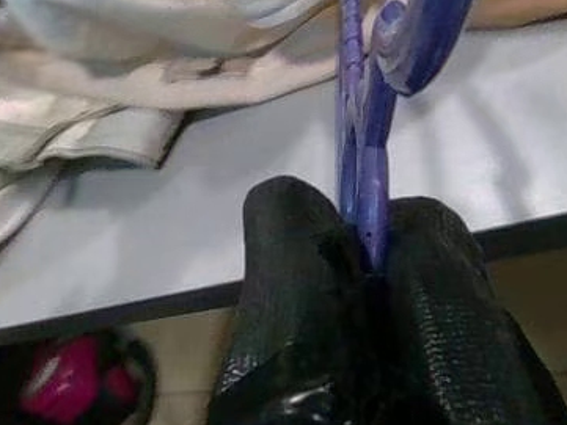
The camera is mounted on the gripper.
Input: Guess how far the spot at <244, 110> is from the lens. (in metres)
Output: about 0.312 metres
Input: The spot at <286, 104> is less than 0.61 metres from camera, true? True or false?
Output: true
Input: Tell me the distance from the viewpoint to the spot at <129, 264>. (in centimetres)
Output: about 30.8 centimetres
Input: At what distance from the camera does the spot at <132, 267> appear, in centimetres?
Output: about 30.4 centimetres
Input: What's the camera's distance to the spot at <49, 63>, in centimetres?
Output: about 31.4 centimetres
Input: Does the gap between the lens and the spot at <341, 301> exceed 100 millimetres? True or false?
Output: false
